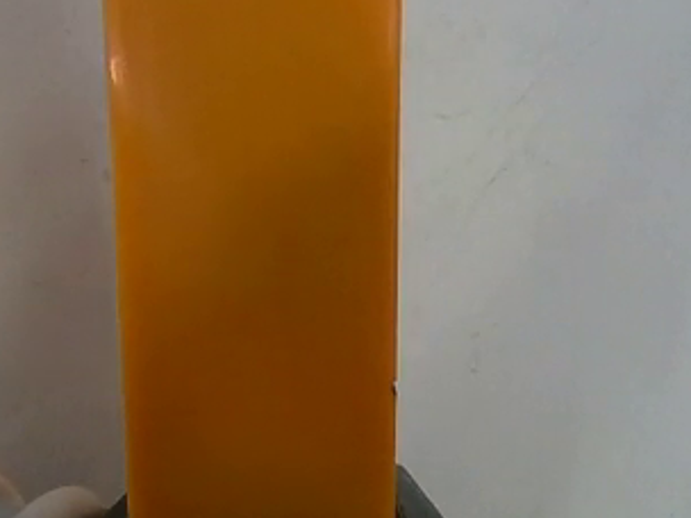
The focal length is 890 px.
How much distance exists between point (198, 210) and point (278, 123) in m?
0.012

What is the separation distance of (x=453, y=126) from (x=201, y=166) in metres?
0.144

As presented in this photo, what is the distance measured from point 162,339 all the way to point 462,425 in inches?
5.28

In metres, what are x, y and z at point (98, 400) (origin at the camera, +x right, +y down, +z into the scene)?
(-0.046, 0.026, 0.162)

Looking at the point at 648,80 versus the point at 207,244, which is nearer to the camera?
the point at 207,244

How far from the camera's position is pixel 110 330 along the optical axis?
16.5 centimetres

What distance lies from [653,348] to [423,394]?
93 millimetres

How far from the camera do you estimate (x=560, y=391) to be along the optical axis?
0.779 ft

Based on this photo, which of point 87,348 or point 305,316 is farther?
point 87,348

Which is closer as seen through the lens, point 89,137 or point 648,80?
point 89,137

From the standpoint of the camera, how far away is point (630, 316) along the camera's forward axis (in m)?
0.261

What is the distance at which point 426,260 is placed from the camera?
0.216m

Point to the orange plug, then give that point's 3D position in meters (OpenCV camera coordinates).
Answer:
(251,232), at (-0.010, -0.003, 0.094)

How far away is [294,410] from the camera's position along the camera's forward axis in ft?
0.316

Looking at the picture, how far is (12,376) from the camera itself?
0.503 ft

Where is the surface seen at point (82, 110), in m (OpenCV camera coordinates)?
(-0.050, -0.028, 0.170)

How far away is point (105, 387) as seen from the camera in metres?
0.163

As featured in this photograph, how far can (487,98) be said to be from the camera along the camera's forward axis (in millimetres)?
238
